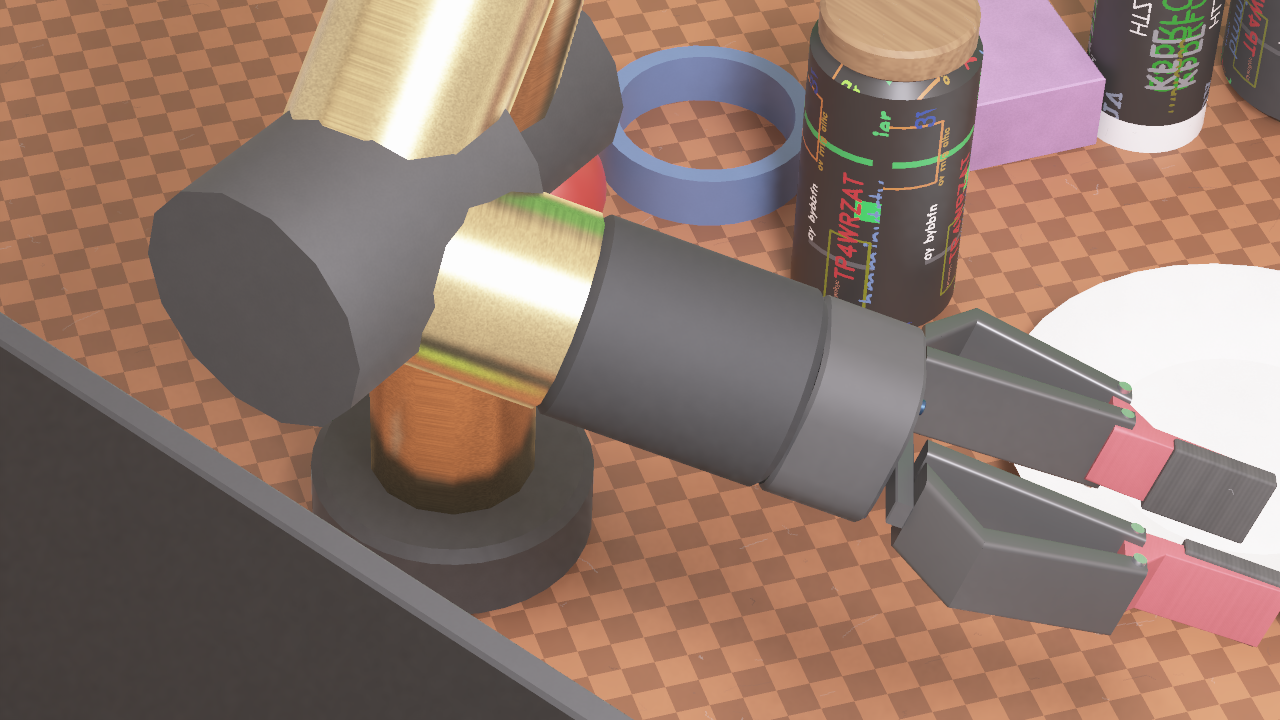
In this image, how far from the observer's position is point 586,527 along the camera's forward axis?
1410 millimetres

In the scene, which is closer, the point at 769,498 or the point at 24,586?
the point at 24,586

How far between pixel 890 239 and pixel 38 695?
24.44 inches

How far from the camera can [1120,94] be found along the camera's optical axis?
1.591 m

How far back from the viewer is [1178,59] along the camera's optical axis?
157.4 cm

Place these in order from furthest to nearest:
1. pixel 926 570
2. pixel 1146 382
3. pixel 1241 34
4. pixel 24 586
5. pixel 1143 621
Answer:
pixel 1241 34, pixel 1146 382, pixel 1143 621, pixel 926 570, pixel 24 586

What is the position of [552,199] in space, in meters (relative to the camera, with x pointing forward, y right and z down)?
(1.117, -0.026, -0.048)

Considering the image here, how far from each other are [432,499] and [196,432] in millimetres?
129

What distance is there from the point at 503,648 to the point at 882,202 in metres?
0.706

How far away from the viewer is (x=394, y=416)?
1360 millimetres

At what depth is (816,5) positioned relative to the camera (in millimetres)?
1677

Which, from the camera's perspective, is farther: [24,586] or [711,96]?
[711,96]

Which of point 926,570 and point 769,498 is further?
point 769,498

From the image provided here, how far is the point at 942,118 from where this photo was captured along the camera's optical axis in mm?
1438

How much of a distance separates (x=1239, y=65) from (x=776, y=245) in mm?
231

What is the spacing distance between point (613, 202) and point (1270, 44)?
29.2 centimetres

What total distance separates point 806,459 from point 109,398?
338mm

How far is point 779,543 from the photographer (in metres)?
1.427

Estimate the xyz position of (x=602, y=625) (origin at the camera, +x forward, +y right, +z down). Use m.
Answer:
(1.392, -0.014, 0.099)

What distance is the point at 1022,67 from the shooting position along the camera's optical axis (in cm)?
158.9

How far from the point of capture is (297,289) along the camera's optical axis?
1.068 metres

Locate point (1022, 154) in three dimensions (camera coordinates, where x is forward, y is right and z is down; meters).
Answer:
(1.598, 0.165, -0.088)

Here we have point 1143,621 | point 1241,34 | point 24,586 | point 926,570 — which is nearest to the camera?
point 24,586
